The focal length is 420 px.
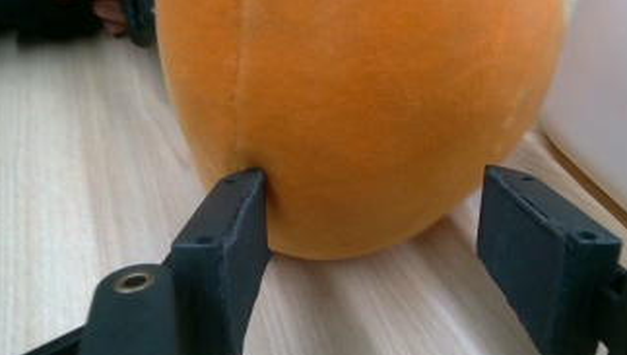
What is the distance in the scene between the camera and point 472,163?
0.119 meters

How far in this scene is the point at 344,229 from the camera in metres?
0.123

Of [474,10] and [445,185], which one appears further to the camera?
[445,185]

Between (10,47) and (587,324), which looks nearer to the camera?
(587,324)

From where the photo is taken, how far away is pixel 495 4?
0.086 m

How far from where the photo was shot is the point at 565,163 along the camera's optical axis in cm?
18.6

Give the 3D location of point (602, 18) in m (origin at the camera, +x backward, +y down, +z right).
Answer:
(-0.140, -0.056, 0.102)

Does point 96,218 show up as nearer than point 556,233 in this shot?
No

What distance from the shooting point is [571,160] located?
0.178 m

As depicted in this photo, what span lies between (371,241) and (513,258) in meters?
0.054

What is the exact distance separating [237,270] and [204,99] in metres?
0.039

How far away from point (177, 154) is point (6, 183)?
0.077 metres

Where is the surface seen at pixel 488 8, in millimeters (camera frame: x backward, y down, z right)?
(-85, -35, 37)

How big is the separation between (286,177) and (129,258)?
101 mm

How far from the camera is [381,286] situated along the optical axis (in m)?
0.156

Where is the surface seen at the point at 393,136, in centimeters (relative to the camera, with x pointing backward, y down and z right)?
(-9.3, -0.9, 1.8)

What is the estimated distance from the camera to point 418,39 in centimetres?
8.4

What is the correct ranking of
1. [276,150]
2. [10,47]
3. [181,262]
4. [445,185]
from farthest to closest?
[10,47] > [445,185] > [276,150] > [181,262]

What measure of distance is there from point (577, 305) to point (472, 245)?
3.69 inches

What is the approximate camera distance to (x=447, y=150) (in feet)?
0.341

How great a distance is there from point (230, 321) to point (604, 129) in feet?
0.513

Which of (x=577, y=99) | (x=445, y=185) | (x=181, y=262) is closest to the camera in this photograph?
(x=181, y=262)

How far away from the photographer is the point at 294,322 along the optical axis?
15.0cm
